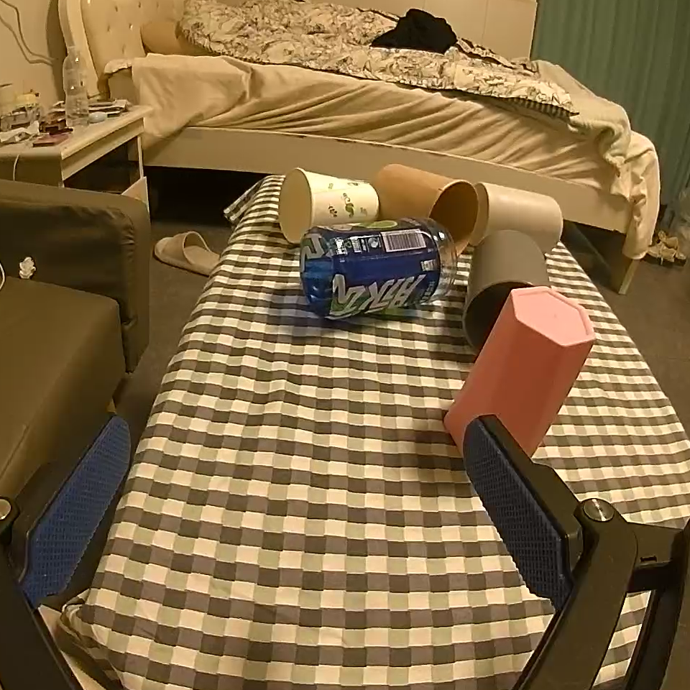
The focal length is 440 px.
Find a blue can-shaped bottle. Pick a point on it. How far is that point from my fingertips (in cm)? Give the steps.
Where the fingertips would meet: pixel (295, 412), depth ≈ 13.1 cm
Blue can-shaped bottle: pixel (389, 266), depth ≈ 30.5 cm
Ahead = object depth − fingertip depth = 30.5 − 13.1 = 17.4 cm
Right of the fingertips ≈ 6.6 cm
Down from the fingertips ≈ -5.6 cm
Straight-line distance = √(ahead² + right² + down²) = √(17.4² + 6.6² + (-5.6)²) = 19.4 cm
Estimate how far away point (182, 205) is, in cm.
162.8
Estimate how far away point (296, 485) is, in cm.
21.6
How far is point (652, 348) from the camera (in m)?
1.146
